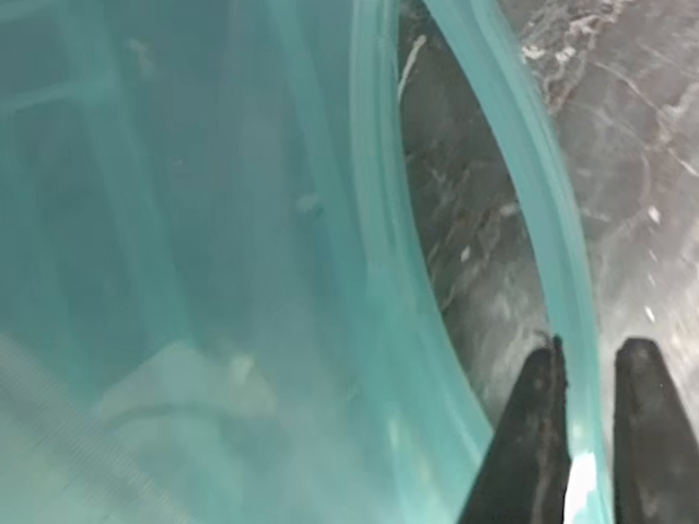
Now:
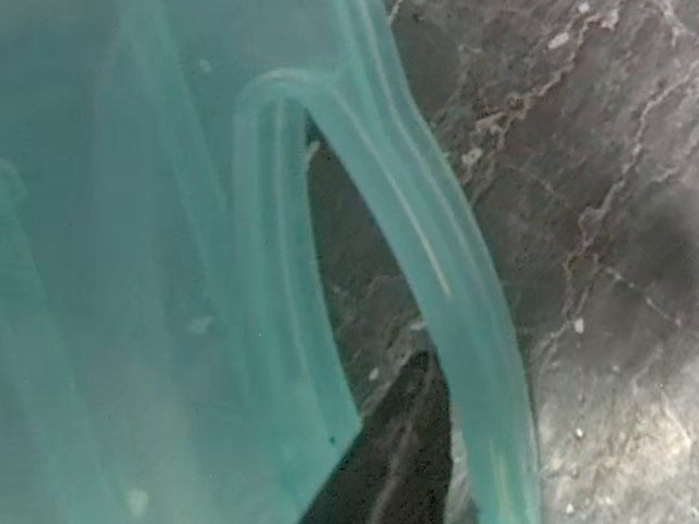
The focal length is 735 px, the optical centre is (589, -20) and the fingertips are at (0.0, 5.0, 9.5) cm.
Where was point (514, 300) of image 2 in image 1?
[596, 191]
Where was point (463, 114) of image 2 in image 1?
[559, 15]
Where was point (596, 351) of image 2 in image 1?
[669, 238]
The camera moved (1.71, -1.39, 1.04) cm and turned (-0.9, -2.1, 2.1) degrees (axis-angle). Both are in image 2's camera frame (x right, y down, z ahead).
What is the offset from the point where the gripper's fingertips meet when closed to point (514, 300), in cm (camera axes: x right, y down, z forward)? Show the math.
In image 1: (596, 191)
Lens distortion: small
With the camera's turn undone = (596, 191) rotated by (0.9, 2.1, -2.1) degrees = (630, 178)
Shift in y = 178 - 300 = -122 px
Pixels from centre = 178 - (-20) = 198 px
Depth = (focal length × move down - pixels from centre × move ahead) / shift = (735 × (-1.39) - 198 × 1.04) / (-122) = (-1021.65 - 205.92) / (-122) = -1227.57 / (-122) = 10.1 cm
Right of the camera ≈ -1.0 cm
Down from the camera ≈ 4.1 cm
From the fingertips = (right, down, depth) - fingertips = (-1.0, 4.1, 10.1) - (0.0, 5.0, 9.5) = (-1.0, -0.9, 0.6) cm
Between the fingers? maybe
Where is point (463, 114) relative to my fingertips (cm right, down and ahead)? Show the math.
In image 1: (559, 15)
Lens distortion: small
With the camera's turn undone = (559, 15) rotated by (0.9, 2.1, -2.1) degrees = (587, 4)
Shift in x = 587 - 463 = 124 px
Pixels from centre = 587 - 589 = -2 px
Depth = (focal length × move right - pixels from centre × move ahead) / shift = (735 × 1.71 - (-2) × 1.04) / 124 = (1256.85 - (-2.08)) / 124 = 1258.93 / 124 = 10.2 cm
Right of the camera ≈ -1.8 cm
Down from the camera ≈ 1.7 cm
From the fingertips = (right, down, depth) - fingertips = (-1.8, 1.7, 10.2) - (0.0, 5.0, 9.5) = (-1.8, -3.3, 0.7) cm
Between the fingers? no
